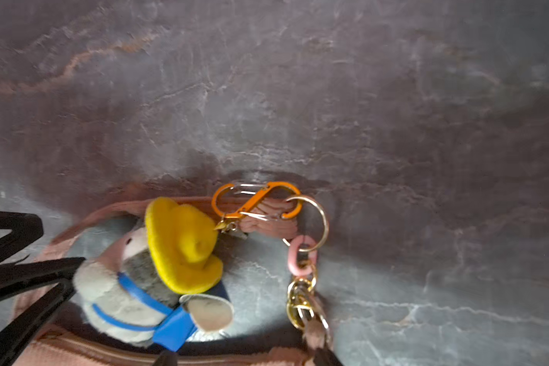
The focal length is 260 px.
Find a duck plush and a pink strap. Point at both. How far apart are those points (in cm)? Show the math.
Duck plush: pixel (152, 292), depth ≈ 13.4 cm
Pink strap: pixel (299, 271), depth ≈ 15.4 cm
Offset across the image ≈ 8.0 cm
Depth offset = 15.4 - 13.4 = 2.0 cm
Distance = √(offset across the image² + depth offset²) = √(8.0² + 2.0²) = 8.2 cm
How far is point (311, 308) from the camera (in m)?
0.15
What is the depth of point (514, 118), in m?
0.13
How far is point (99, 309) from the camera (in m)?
0.13
